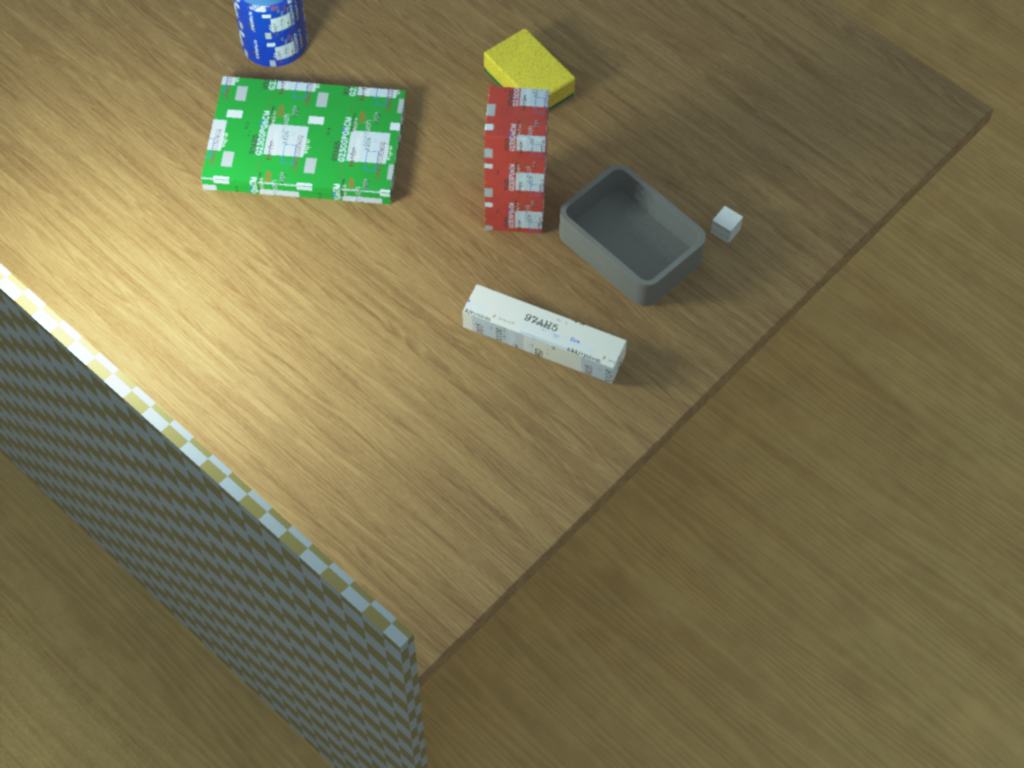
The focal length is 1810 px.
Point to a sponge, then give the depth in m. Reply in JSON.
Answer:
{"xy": [529, 67], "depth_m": 2.396}

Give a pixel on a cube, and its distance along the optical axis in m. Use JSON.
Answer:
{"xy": [726, 224], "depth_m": 2.285}

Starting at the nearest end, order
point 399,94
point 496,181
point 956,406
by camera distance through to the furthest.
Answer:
point 496,181 → point 399,94 → point 956,406

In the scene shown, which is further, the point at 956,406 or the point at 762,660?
the point at 956,406

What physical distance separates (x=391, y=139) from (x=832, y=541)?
95.3 centimetres

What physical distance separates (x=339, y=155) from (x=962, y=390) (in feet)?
3.753

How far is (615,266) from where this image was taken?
2.234 metres

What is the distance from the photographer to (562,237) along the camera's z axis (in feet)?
7.537

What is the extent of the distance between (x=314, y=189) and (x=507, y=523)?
52.3cm

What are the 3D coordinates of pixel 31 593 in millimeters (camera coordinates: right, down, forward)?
(-721, 314, 2720)

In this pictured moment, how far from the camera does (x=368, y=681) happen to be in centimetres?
206.1

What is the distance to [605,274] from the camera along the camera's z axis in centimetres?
227.0

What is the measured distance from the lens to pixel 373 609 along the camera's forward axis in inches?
73.71

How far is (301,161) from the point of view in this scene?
7.650 feet

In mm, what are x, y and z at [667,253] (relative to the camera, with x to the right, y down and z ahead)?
(196, -165, 2292)

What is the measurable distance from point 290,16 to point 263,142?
17.1 cm

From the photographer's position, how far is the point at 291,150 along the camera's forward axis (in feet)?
7.678

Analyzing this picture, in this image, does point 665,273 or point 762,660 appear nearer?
point 665,273

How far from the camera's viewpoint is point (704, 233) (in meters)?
2.252
